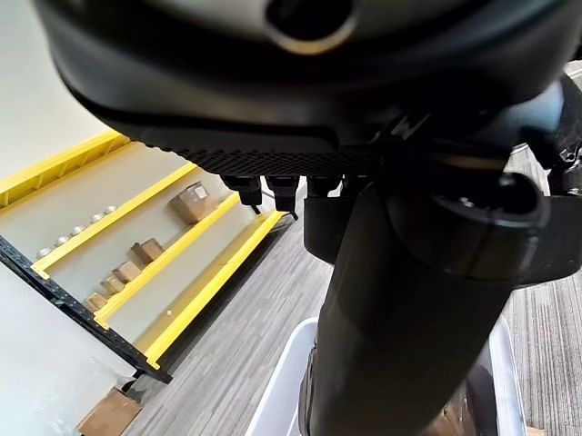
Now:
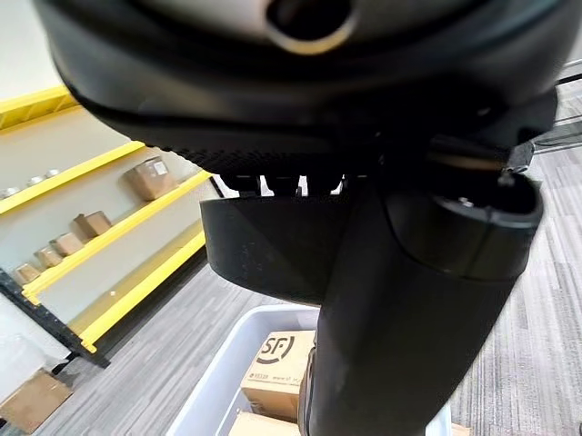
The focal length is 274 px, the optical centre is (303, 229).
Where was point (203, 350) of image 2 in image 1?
[256, 361]
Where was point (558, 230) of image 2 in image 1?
out of view
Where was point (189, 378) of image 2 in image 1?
[247, 389]
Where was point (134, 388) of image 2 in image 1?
[197, 401]
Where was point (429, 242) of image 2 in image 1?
on the gripper
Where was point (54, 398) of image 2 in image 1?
[125, 414]
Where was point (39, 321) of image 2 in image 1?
[109, 343]
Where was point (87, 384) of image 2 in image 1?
[154, 400]
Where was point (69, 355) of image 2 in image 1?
[135, 373]
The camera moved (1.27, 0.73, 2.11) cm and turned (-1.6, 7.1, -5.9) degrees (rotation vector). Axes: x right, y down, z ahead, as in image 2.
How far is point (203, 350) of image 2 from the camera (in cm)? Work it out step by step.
Same point in image 1: (256, 361)
Lens distortion: small
With the camera's turn undone = (256, 361) rotated by (1.6, -7.1, 5.9) degrees = (208, 348)
Shift in x = 208 - 203 = 5 px, too small to triangulate
Depth: about 120.2 cm
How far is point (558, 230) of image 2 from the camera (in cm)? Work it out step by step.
Same point in image 1: out of view, so can't triangulate
Depth: about 95.6 cm
